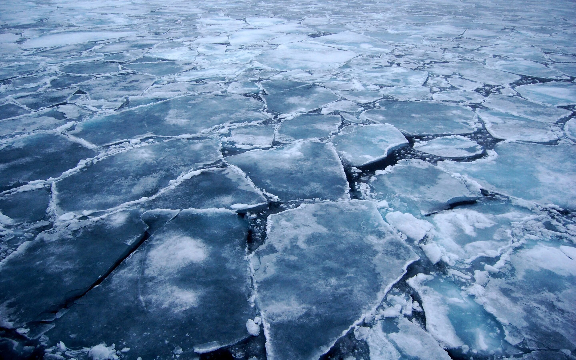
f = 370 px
For this image, determine the depth of the broken ice chunk at x=170, y=292. Round it.
~4.8 metres

